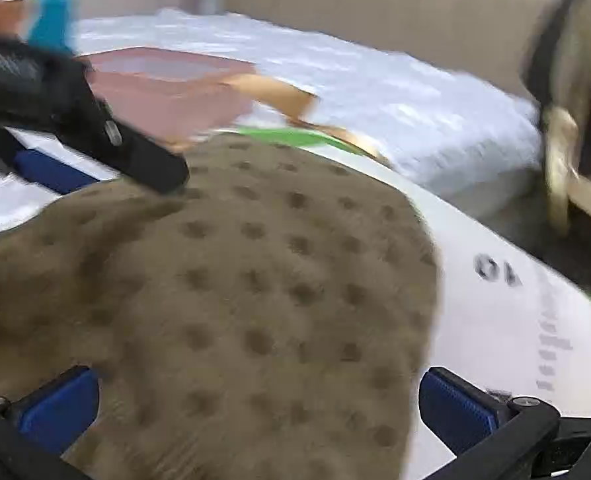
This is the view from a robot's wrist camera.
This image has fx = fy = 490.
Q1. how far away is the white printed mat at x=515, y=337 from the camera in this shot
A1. Estimated at 26.4cm.

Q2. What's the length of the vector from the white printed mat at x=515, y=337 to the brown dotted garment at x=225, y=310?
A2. Best guess: 18.6cm.

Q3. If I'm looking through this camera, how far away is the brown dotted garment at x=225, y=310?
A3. 16.0cm, roughly.

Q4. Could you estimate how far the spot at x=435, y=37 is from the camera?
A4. 140.9cm.

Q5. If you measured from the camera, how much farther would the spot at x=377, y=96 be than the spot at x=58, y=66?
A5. Just about 73.5cm.

